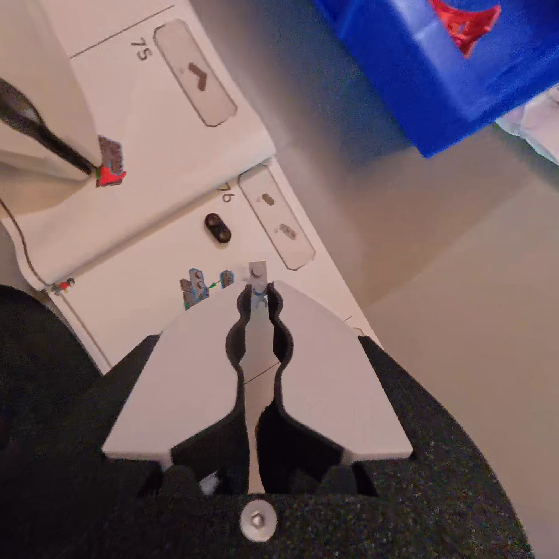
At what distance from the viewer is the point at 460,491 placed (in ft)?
0.182

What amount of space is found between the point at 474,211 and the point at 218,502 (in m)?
0.188

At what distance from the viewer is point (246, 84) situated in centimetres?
16.2

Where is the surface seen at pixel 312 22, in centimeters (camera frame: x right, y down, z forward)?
(1.5, -12.6, 16.9)

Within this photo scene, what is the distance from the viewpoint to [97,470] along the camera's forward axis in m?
0.055

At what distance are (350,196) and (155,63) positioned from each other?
11.3cm

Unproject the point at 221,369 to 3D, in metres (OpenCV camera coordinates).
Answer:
(-0.016, 0.024, 0.080)

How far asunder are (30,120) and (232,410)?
0.462 feet

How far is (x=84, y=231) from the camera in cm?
14.2

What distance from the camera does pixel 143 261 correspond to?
5.91 inches

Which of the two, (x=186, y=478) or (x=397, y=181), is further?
(x=397, y=181)

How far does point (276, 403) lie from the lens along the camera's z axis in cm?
7.2

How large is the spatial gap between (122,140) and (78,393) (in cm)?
11.8

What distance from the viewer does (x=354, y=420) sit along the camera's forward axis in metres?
0.068

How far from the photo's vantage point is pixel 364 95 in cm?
17.1

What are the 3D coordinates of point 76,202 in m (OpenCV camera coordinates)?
(-0.095, -0.035, 0.145)

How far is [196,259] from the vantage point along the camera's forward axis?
0.506ft

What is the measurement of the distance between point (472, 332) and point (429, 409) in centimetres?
12.6

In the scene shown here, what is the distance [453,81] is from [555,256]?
127mm
